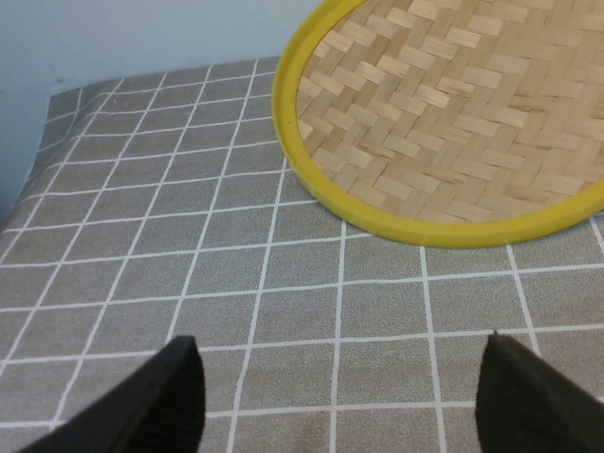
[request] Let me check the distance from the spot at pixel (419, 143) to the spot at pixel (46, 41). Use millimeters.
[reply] Somewhere around 393 mm.
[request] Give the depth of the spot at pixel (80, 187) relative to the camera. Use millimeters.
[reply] About 444 mm.
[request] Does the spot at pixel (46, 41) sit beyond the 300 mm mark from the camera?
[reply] yep
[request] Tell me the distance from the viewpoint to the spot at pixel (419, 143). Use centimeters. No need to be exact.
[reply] About 38 cm.
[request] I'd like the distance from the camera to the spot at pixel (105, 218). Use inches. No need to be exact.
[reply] 16 in, roughly.
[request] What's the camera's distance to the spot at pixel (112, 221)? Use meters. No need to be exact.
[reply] I'd estimate 0.40 m.
